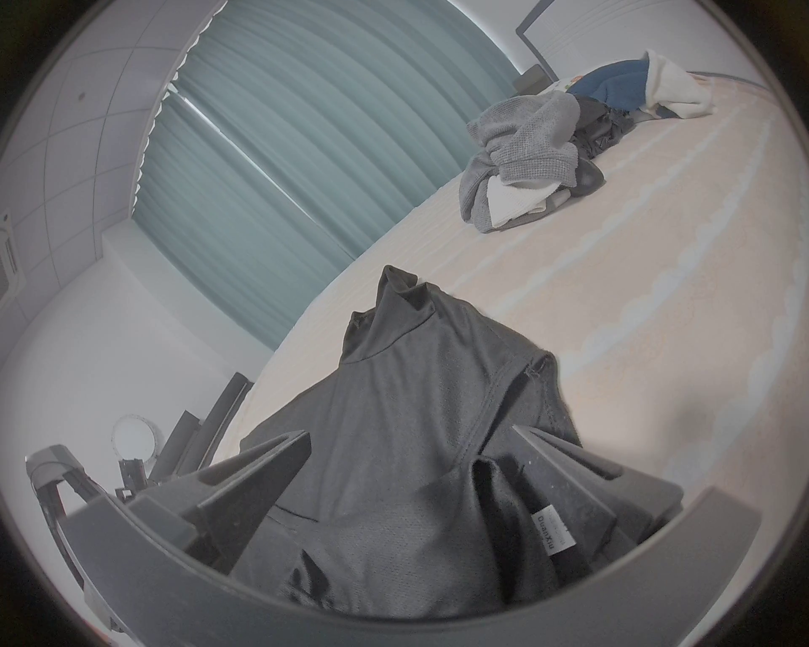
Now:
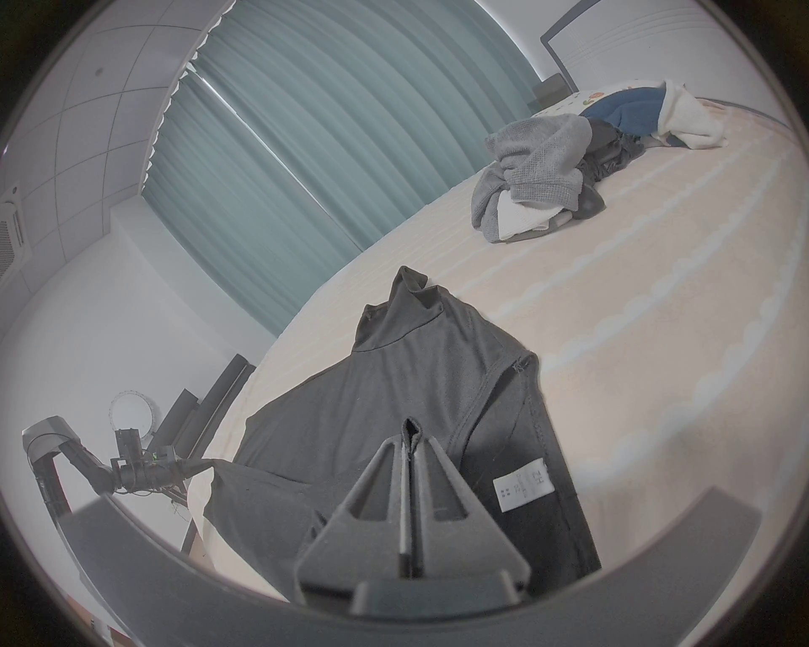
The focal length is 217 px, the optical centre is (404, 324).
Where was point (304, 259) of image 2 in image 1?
[297, 272]
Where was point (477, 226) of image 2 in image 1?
[467, 219]
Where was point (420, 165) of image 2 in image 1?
[407, 169]
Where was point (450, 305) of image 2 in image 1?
[442, 303]
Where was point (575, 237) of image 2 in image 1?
[577, 215]
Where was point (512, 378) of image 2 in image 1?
[524, 387]
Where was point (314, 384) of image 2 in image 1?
[304, 402]
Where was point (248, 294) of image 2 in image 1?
[244, 311]
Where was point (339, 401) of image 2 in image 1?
[327, 421]
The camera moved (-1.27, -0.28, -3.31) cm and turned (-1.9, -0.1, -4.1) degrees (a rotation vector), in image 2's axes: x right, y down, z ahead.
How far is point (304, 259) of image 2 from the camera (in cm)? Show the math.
In image 1: (297, 272)
Lens distortion: too large to triangulate
Depth ~ 170.9 cm
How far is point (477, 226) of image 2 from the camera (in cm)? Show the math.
In image 1: (467, 219)
Lens distortion: too large to triangulate
Depth ~ 36.9 cm
